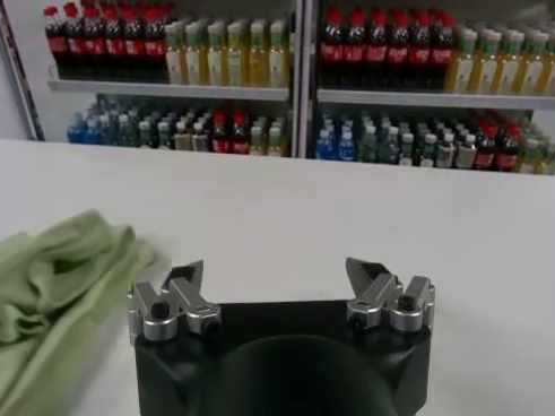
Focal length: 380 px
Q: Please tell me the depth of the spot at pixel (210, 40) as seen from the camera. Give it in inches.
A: 50.3 in.
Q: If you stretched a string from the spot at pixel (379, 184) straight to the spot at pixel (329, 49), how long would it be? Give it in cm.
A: 87.6 cm.
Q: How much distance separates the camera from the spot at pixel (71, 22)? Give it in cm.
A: 130.5 cm.
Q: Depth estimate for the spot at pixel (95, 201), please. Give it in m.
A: 0.456 m.
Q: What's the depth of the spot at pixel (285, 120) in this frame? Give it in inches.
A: 57.6 in.
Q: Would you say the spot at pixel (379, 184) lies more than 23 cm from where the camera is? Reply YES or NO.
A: YES.
